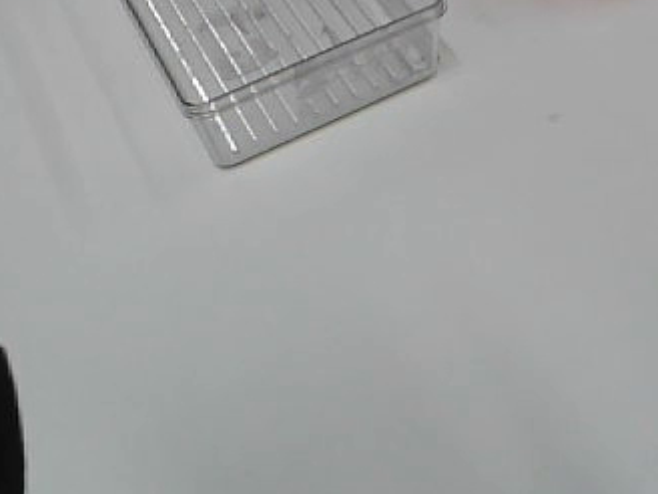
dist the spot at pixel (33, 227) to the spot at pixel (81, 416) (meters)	0.104
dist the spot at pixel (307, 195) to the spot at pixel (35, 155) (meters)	0.141
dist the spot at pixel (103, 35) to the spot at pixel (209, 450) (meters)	0.255
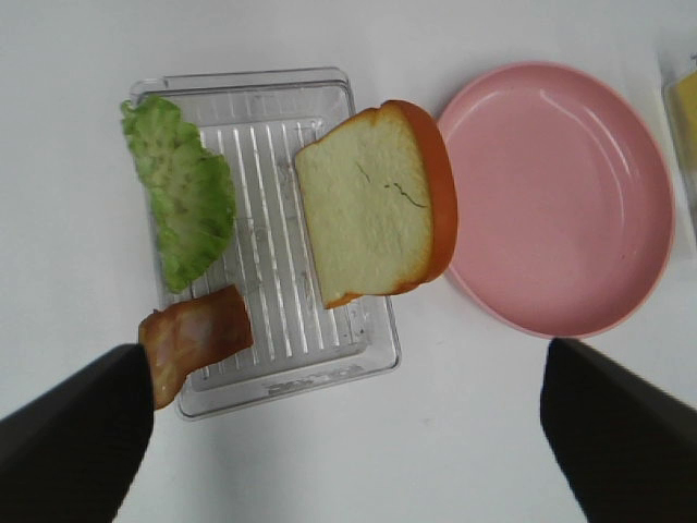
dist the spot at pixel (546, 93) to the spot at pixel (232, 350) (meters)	0.310
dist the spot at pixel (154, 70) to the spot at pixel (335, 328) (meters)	0.214
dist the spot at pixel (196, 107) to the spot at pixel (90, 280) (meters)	0.125
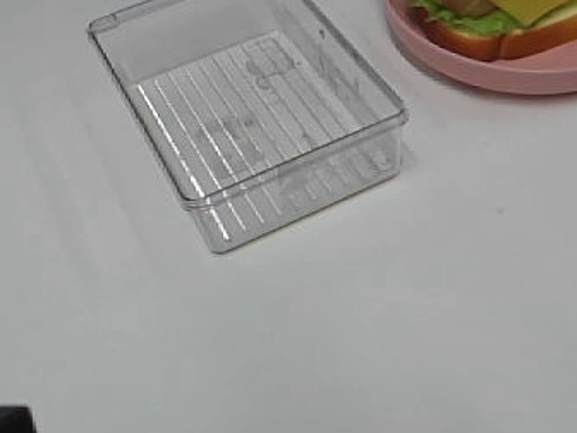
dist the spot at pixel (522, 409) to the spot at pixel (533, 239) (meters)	0.104
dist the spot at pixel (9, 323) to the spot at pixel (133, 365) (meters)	0.078
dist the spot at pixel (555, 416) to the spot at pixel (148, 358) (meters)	0.202
